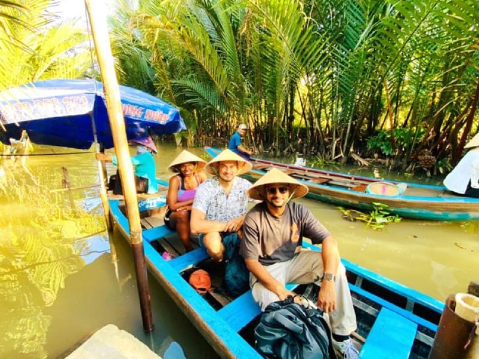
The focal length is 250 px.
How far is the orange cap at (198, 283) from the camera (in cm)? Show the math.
Edges: (200, 268), (201, 293)
True span: about 22.9 cm
Span in the image = sqrt((201 - 200)^2 + (293 - 268)^2) = 25 px
Depth = focal length * true span / span in the image = 250 * 22.9 / 25 = 229.0 cm
